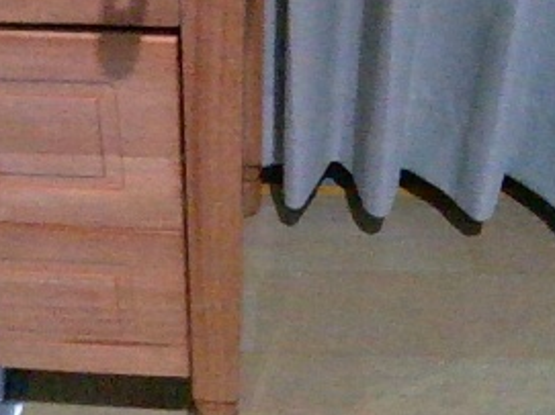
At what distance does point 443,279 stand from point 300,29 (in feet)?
1.15

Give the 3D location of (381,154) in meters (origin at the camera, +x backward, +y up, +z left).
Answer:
(-0.933, 0.061, -0.118)

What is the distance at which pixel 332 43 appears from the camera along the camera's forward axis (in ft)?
2.80

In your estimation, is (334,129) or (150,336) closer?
(150,336)

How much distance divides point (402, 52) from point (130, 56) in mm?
421

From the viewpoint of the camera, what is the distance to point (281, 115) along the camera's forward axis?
0.94 metres

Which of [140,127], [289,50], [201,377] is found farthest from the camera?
[289,50]

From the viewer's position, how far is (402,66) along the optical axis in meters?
0.85

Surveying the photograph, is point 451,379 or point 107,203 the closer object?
point 107,203

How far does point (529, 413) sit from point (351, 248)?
0.29 meters

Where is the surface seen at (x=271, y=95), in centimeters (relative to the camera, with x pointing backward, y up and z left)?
(-92.0, 12.8, 0.7)

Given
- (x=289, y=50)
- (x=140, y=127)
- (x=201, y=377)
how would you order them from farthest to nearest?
1. (x=289, y=50)
2. (x=201, y=377)
3. (x=140, y=127)

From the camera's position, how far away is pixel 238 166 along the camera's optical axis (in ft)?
1.77

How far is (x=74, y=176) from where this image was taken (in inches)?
21.13

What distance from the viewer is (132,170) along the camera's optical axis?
1.753ft

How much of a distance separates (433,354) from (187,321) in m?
0.35

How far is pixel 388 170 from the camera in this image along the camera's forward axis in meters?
0.95

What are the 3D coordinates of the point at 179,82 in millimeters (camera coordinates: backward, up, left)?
(-497, 77, 61)

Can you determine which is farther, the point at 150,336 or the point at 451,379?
the point at 451,379

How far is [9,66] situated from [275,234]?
1.872 feet

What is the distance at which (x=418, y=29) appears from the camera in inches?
34.19

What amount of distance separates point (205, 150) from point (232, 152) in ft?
0.06

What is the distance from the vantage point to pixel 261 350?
86.2 centimetres
